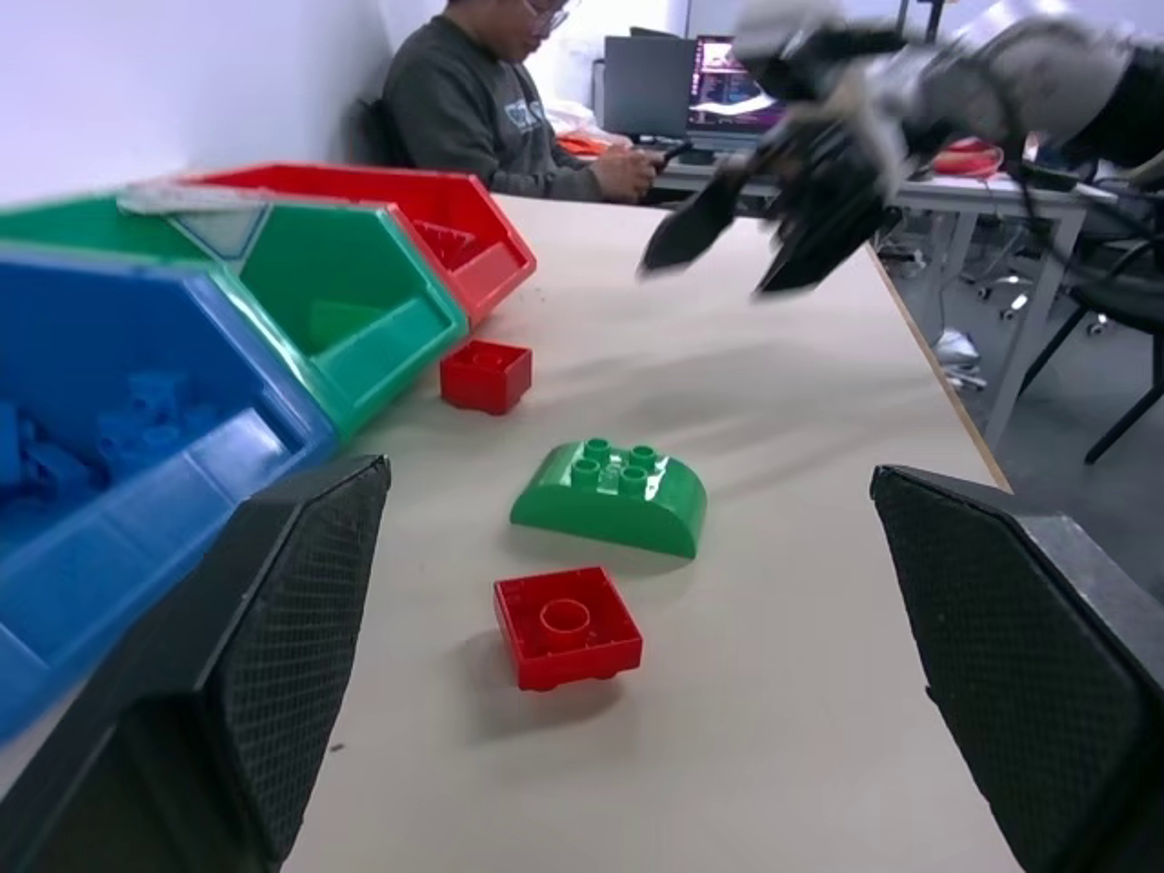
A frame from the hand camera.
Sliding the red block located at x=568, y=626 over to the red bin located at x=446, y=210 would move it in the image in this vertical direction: up.
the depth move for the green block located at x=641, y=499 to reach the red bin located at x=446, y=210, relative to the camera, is farther
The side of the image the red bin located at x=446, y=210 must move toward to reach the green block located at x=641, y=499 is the right.
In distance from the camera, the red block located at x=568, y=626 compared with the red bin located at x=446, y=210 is closer.
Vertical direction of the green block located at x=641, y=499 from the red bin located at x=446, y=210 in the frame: down
